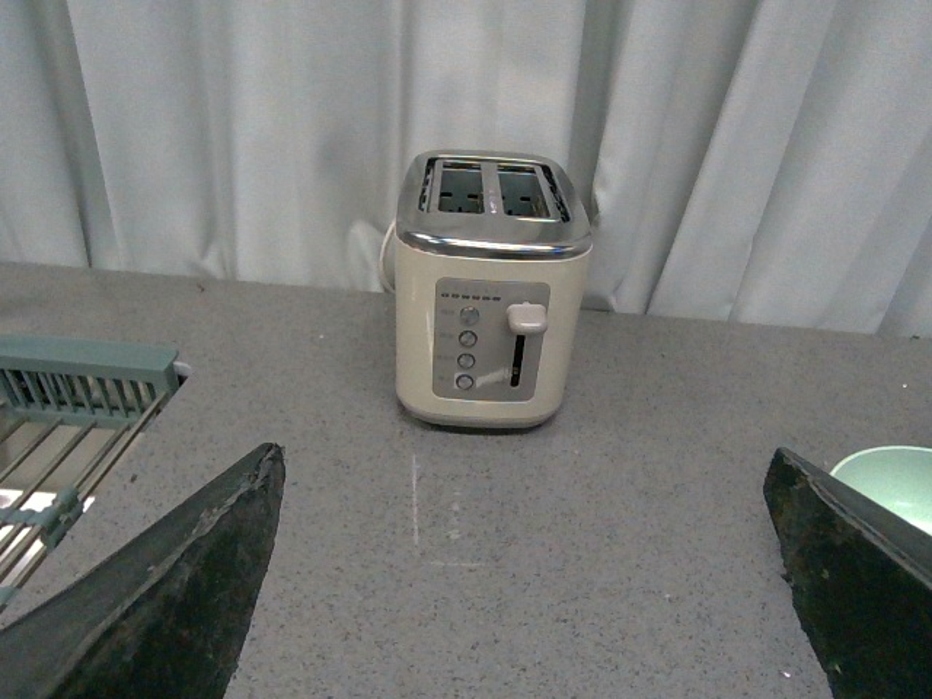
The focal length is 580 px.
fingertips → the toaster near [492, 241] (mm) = 324
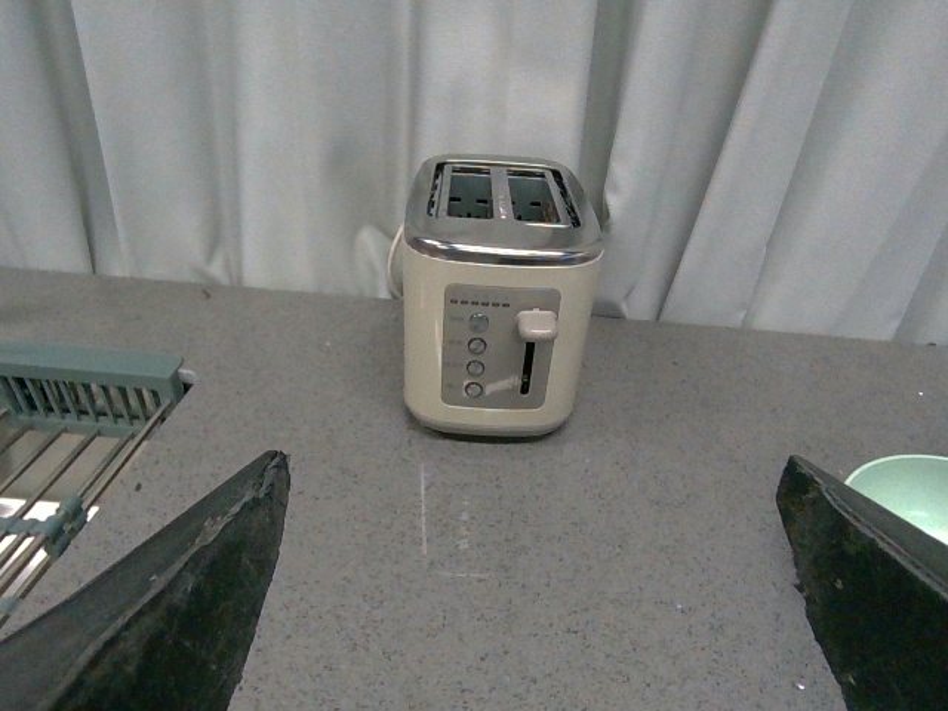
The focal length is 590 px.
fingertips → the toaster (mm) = 323
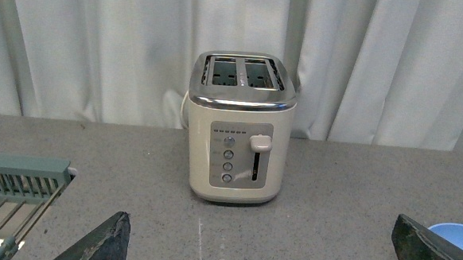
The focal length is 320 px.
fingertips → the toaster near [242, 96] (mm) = 333
